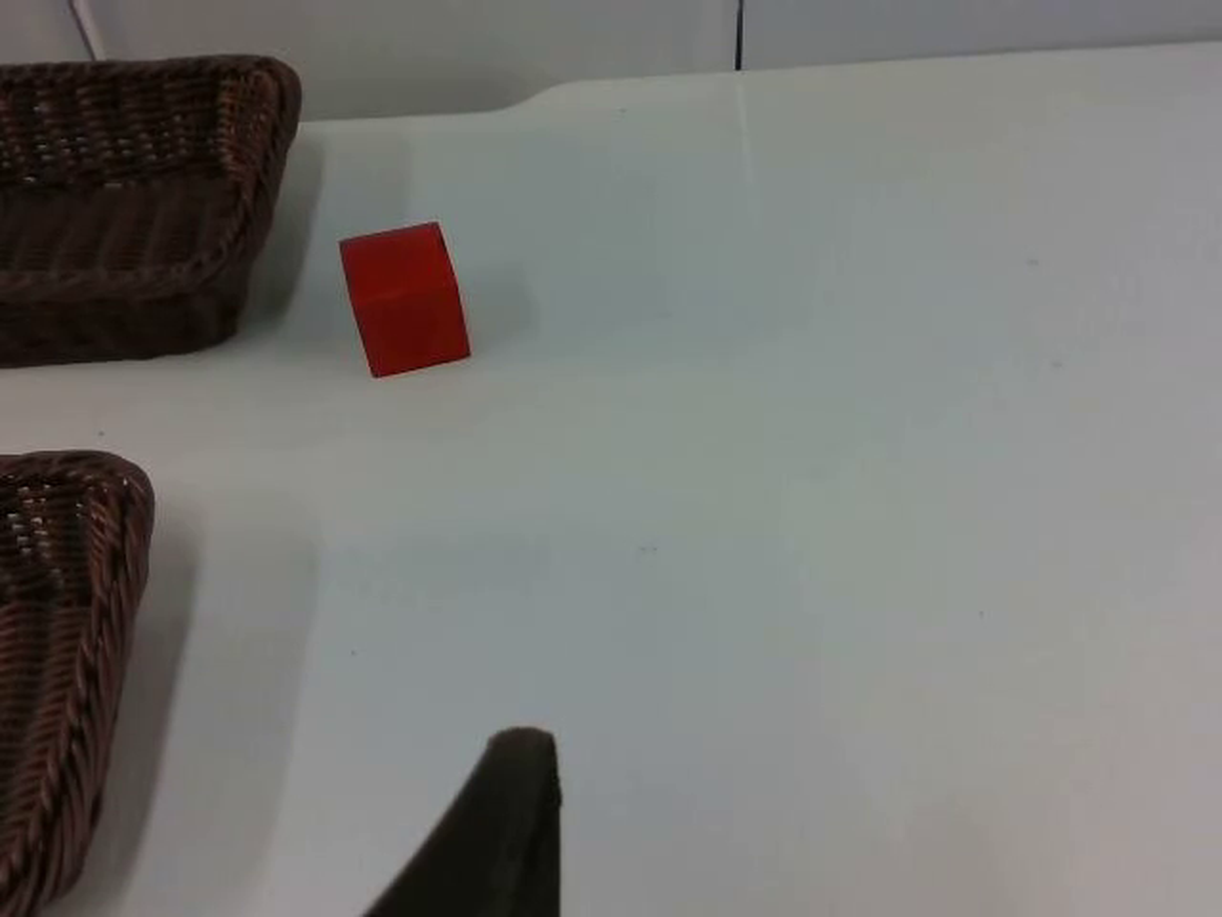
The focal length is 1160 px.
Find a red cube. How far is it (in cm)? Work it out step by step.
Location: (401, 298)
Edges: (389, 232), (421, 368)
Apparent size = √((421 − 389)² + (368 − 232)²) = 140 px
Physical size ≈ 6.6 cm
Distance from the camera = focal length × physical size ÷ apparent size = 1160 × 6.6 ÷ 140 = 54.7 cm
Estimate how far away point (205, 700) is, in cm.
45.5
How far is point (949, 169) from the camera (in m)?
0.65
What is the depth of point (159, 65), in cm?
63.5
